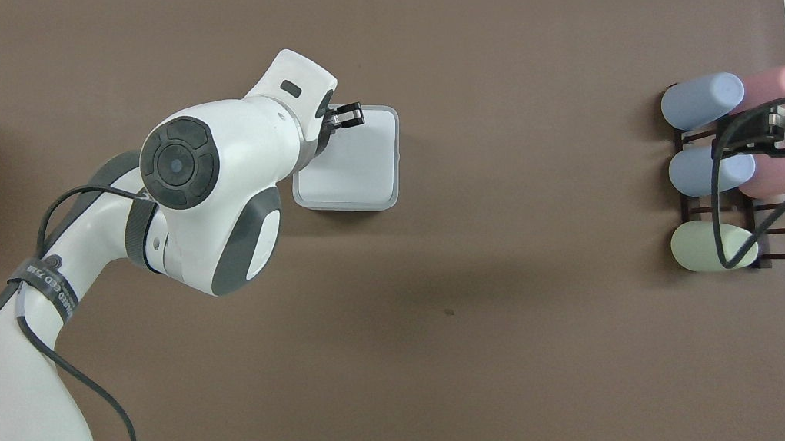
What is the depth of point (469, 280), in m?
0.86
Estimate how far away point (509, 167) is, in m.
0.89
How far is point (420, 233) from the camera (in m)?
0.86
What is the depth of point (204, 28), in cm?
90.6
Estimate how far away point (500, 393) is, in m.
0.83
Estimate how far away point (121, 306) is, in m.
0.84
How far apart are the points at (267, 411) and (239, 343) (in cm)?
11.3
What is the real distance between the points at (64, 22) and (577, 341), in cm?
101.3
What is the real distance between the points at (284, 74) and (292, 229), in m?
0.39
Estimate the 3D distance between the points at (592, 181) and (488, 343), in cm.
31.9
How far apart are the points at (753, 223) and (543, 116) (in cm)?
37.3
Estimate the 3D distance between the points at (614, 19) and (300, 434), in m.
0.87
